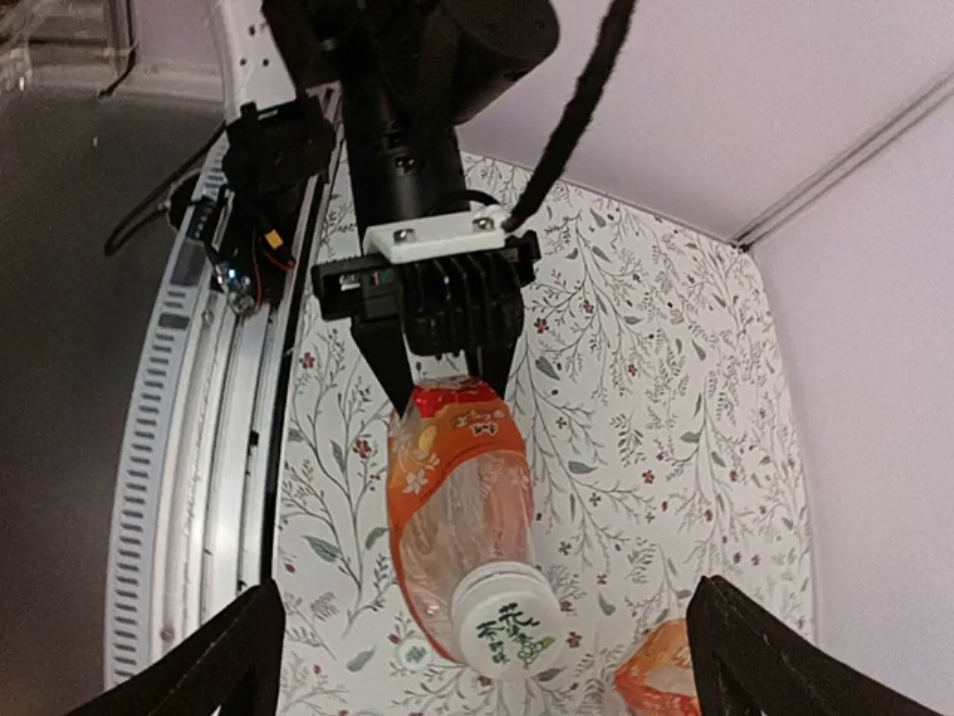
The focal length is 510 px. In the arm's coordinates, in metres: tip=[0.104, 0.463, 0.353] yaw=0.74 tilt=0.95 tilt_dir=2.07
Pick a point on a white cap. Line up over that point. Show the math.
White cap: pixel (504, 610)
Going straight down, the gripper lands at: (451, 611)
Gap right in the picture: about 0.012 m
Gap up in the picture: about 0.000 m
Picture right, in the arm's axes = (cos(yaw), sin(yaw)) = (cos(0.74), sin(0.74)) = (0.738, 0.674)
Picture up, in the arm's axes = (-sin(yaw), cos(yaw)) = (-0.674, 0.738)
Move = gap right * picture right + gap up * picture up = 0.012 * (0.738, 0.674) + 0.000 * (-0.674, 0.738) = (0.009, 0.008) m
Goal = tip + move = (0.104, 0.463) + (0.009, 0.008) = (0.113, 0.471) m
Length of the move = sqrt(0.009^2 + 0.008^2) = 0.012 m
Already lined up (within 0.02 m)? 0.012 < 0.02, so yes
